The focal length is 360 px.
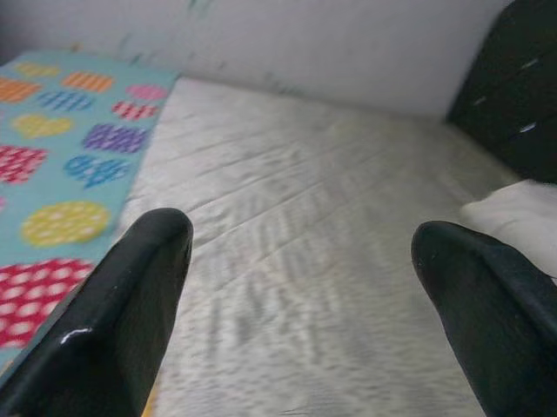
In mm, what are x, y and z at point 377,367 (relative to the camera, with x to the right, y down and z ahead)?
(133, 230, 519)

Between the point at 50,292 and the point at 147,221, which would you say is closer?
the point at 147,221

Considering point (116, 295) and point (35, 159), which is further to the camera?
point (35, 159)

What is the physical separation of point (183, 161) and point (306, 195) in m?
0.312

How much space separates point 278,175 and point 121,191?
1.222 ft

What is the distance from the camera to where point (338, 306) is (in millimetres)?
598

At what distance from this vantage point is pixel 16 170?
0.703 metres

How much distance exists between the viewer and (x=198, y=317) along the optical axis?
0.526 m

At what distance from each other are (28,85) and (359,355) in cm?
110.1

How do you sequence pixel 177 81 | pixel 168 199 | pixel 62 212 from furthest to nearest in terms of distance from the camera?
pixel 177 81
pixel 168 199
pixel 62 212

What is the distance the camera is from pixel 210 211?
0.731 meters

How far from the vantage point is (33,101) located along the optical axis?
92.8cm

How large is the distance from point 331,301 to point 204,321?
0.212 m

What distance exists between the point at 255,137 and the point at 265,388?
0.752 meters

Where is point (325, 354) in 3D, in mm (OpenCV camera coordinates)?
(58, 211, 518)

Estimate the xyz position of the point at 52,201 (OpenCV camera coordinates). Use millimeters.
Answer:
(-432, -16, 657)

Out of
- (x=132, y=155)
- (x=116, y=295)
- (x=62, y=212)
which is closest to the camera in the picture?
(x=116, y=295)

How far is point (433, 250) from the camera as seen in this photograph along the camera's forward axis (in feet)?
0.311

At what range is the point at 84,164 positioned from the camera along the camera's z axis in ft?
2.520

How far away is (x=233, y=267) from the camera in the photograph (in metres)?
0.621

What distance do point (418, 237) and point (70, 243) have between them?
62.2 centimetres

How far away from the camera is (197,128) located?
1.031m

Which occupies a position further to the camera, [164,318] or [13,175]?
[13,175]
